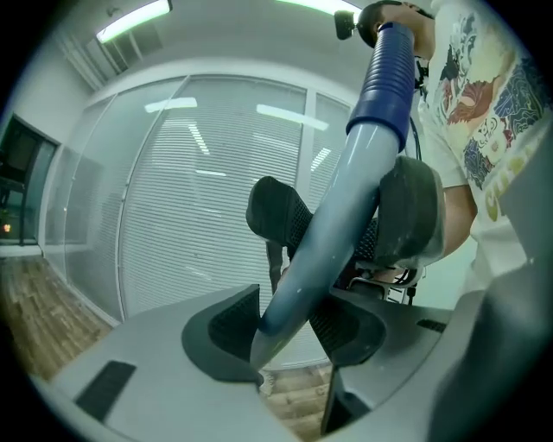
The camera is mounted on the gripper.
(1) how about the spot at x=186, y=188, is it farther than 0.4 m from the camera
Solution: yes
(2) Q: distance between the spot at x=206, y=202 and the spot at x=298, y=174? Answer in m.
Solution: 0.606 m
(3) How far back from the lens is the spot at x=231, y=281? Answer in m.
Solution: 0.696 m
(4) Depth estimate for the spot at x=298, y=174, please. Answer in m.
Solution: 0.825 m
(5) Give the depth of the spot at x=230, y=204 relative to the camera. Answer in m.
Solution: 0.740 m
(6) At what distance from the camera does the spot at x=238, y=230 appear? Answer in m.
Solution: 0.734 m
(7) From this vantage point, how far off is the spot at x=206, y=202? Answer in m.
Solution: 0.717 m
